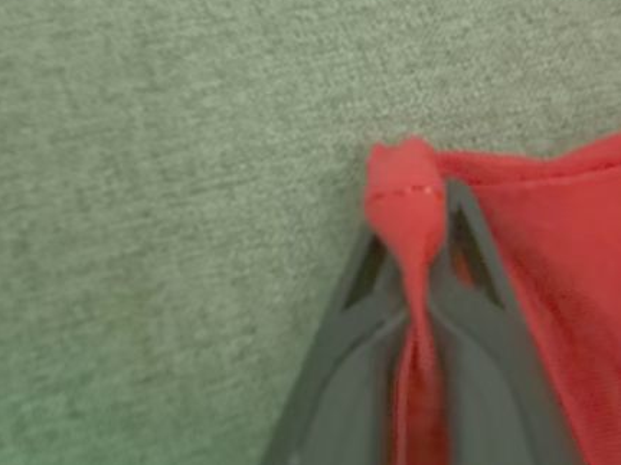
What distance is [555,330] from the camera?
95mm

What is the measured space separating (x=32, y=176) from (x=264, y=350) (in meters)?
0.039

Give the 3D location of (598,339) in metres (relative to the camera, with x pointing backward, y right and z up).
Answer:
(-0.096, 0.041, -0.015)

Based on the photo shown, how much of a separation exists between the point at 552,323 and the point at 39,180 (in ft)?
0.239

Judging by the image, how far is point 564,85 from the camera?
112 millimetres

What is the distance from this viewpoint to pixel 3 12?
0.108m

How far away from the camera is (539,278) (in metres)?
0.097

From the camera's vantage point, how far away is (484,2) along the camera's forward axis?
11.6cm

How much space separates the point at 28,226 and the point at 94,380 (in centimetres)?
2.2

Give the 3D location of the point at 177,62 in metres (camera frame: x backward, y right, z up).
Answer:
(-0.107, -0.020, 0.026)

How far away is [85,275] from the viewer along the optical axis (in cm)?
9.6

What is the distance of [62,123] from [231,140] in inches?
0.92

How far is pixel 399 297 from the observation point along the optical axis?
0.082 meters

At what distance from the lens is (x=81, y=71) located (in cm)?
10.6

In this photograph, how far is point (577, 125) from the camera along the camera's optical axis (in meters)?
0.109

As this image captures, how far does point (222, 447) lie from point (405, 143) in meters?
0.048

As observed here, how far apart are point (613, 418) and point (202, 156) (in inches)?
2.68

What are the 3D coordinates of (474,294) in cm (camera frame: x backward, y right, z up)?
(-8.0, 1.9, -0.7)
